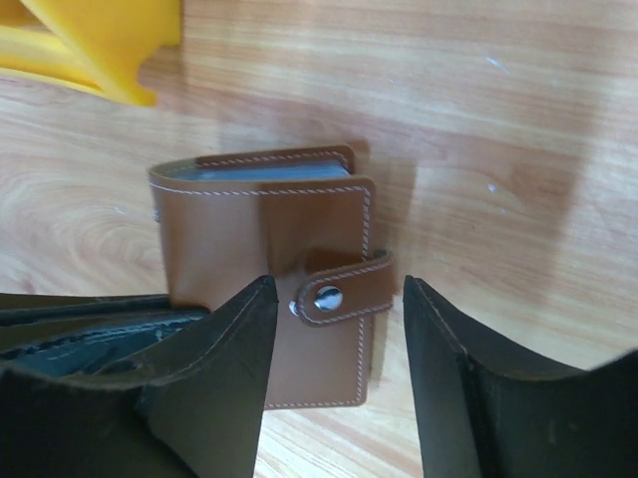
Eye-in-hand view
### which one closer to gripper, the yellow bin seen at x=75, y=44 or the small brown leather card holder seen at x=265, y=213?
A. the small brown leather card holder
B. the yellow bin
A.

